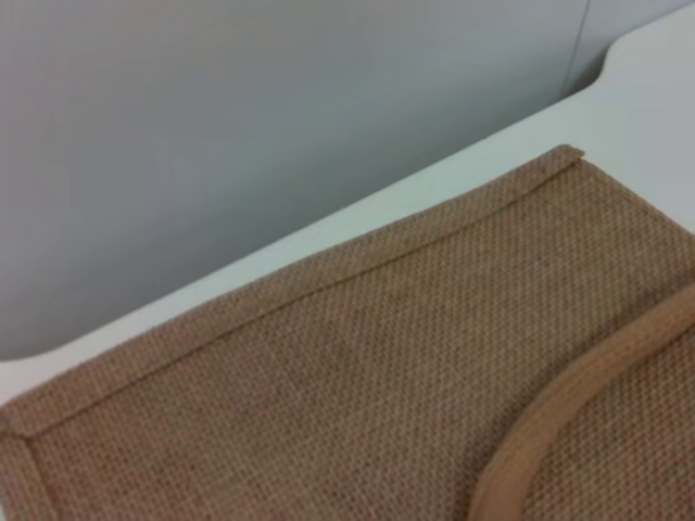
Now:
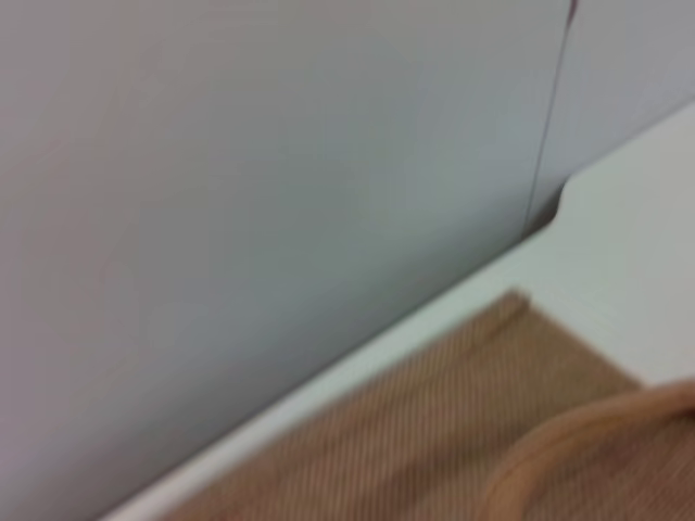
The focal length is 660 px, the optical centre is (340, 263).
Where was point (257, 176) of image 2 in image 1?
out of view
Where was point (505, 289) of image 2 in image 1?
[554, 145]
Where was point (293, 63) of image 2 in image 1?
out of view
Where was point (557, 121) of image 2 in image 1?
out of view
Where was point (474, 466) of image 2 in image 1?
[509, 315]
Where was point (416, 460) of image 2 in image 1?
[444, 305]
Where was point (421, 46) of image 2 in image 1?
out of view
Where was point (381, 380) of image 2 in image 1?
[409, 225]
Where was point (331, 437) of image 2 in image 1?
[350, 276]
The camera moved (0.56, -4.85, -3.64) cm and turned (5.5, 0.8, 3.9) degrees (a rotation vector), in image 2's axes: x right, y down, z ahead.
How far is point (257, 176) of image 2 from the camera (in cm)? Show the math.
Match in image 1: out of view, so can't triangulate
Depth by eye ≈ 29.0 cm
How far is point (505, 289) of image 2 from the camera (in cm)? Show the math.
Match in image 1: (554, 145)
Lens distortion: small
Corrected for the turn = (554, 145) rotated by (-5.5, -0.8, -3.9) degrees = (535, 196)
Shift in y = 196 - 289 = -93 px
Pixels from centre = 196 - 263 = -67 px
Depth = (focal length * move down - pixels from centre * move ahead) / shift = (660 * (-4.85) - (-67) * (-3.64)) / (-93) = (-3201 - 243.88) / (-93) = -3444.88 / (-93) = 37.0 cm
